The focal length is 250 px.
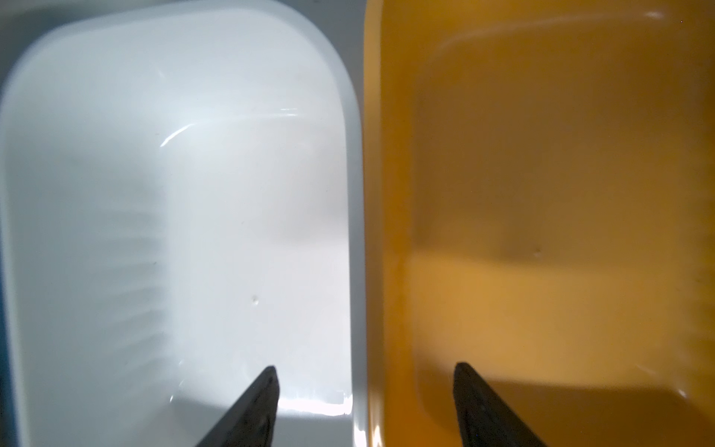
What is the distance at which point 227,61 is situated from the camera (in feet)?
0.39

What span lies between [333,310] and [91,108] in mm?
157

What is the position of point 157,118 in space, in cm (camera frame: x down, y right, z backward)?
(-6.2, -11.9, -14.6)

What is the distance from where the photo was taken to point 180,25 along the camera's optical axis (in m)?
0.10

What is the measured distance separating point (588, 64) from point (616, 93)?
0.062 ft

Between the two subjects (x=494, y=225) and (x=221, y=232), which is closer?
(x=494, y=225)

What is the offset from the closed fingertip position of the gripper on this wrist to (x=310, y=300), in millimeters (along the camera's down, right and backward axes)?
(-11, -31, -61)

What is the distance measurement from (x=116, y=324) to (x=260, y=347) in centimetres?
8.1

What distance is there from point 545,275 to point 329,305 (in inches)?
4.73

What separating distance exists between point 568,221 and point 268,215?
16.6 cm

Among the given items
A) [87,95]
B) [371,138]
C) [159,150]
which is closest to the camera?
[371,138]

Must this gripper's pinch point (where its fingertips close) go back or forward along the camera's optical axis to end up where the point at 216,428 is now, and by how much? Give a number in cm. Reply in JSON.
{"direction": "back", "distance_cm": 2.8}

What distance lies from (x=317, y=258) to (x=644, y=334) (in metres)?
0.17

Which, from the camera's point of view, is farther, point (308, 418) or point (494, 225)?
point (308, 418)

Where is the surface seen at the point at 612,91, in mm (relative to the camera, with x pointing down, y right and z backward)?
(-64, 121, -123)

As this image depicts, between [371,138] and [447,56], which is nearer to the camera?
[371,138]

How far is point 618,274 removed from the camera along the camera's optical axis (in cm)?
12.8

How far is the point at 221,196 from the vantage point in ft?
0.52

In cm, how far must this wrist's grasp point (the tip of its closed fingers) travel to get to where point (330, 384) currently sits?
7.6

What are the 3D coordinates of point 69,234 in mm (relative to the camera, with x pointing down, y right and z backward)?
(1, -149, -128)

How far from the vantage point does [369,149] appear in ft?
0.27

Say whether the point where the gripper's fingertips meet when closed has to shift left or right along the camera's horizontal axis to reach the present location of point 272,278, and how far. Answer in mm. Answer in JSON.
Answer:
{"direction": "left", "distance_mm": 55}

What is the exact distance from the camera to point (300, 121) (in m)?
0.15

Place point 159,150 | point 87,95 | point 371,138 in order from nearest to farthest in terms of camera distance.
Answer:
point 371,138, point 87,95, point 159,150

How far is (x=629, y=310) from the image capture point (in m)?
0.13

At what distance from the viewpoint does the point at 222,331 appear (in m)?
0.17

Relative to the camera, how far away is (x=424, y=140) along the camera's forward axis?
137 mm
